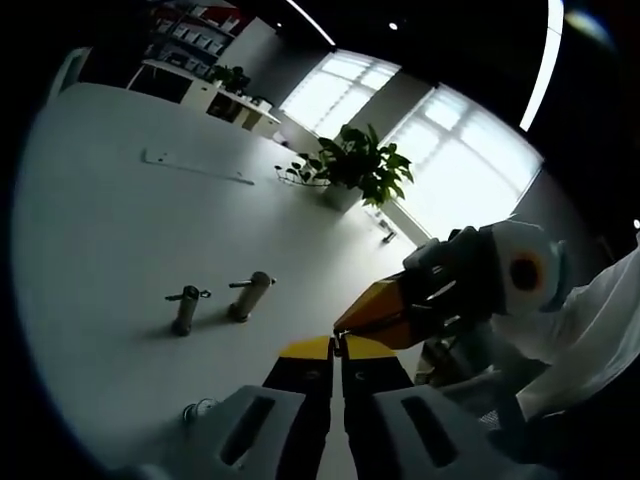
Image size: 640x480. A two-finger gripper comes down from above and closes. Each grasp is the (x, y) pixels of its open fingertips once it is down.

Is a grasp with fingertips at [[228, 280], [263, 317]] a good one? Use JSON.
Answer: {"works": true}

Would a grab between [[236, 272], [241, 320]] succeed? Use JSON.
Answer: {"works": true}

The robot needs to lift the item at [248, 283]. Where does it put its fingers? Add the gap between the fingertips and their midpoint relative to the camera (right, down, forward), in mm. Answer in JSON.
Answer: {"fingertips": [[224, 282], [270, 306]], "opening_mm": 55, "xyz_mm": [-88, 52, 201]}

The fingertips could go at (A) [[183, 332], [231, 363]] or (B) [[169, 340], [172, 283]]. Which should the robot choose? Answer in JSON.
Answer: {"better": "B", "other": "finger_hits_object"}

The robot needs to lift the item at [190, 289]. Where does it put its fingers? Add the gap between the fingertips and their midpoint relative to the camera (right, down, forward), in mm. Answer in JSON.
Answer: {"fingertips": [[153, 296], [214, 325]], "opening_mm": 61, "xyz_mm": [-124, 56, 137]}

